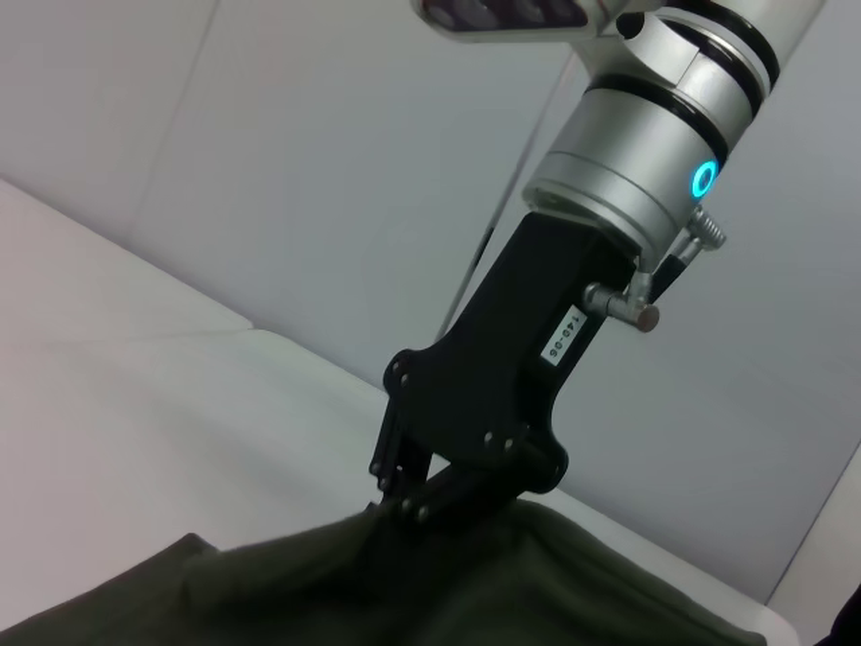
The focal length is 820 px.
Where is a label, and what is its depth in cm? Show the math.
Pixel: (557, 346)
Endpoints: (548, 360), (580, 310)
Size in the image = √((580 − 548)² + (360 − 310)²) = 59 px
Physical size ≈ 2.4 cm
Distance from the camera = focal length × physical size ÷ size in the image = 820 × 2.4 ÷ 59 = 33.4 cm
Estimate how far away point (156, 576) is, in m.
0.379
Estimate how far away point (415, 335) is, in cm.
83.2
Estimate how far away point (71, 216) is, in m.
0.943
